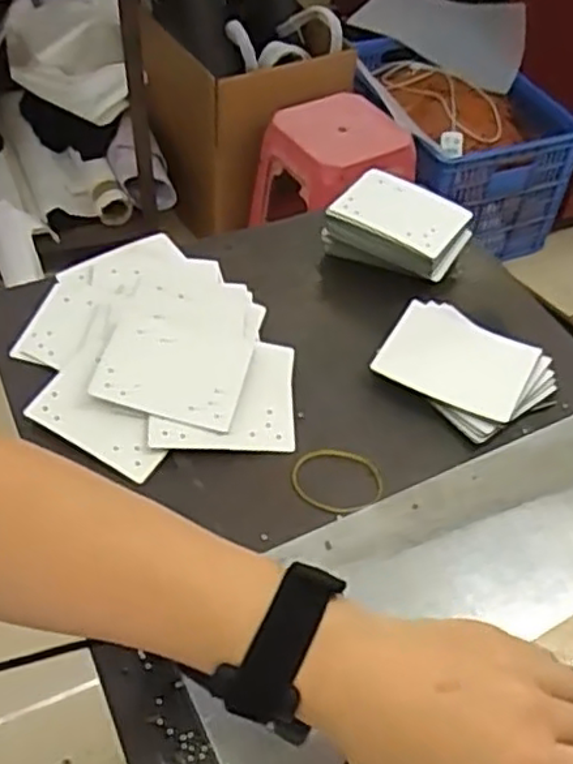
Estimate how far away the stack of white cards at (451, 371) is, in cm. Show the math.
Endpoints: (403, 312), (537, 407)
Actual size ≈ 12.5 cm
Size in the image = √((537 − 403)² + (407 − 312)²) = 164 px
Focal length ≈ 780 px
Distance = focal length × actual size / size in the image = 780 × 12.5 / 164 = 59.5 cm
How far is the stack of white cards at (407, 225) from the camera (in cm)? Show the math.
Endpoints: (337, 197), (458, 256)
Actual size ≈ 11.6 cm
Size in the image = √((458 − 337)² + (256 − 197)²) = 135 px
Distance = focal length × actual size / size in the image = 780 × 11.6 / 135 = 67.0 cm
